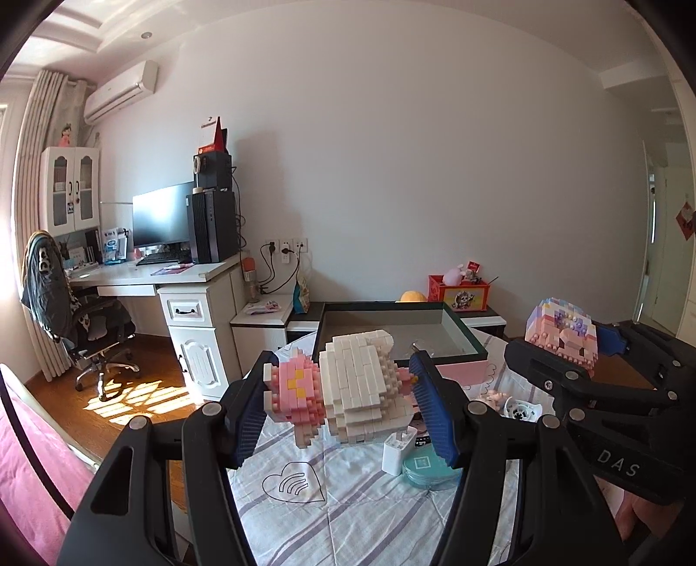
Question: in the picture how much farther away the point at (321, 85) is than the point at (434, 434)
Round it. Tell me briefly.
Answer: About 1.2 m.

Question: Find the distance between the point at (499, 199) and the camera. Round it. Tell me briefly.
Answer: The camera is 1.5 m from the point at (499, 199).

Question: Which one's further back, the point at (493, 177) or the point at (184, 305)? Tell me briefly.
Answer: The point at (493, 177) is more distant.

Question: The point at (145, 169) and the point at (355, 346): which is further from the camera? Tell me briefly.
Answer: Looks like the point at (145, 169).

Question: How far is the point at (321, 85) located from the point at (184, 305)? Round it. Tell me briefly.
Answer: They're about 1.5 m apart.

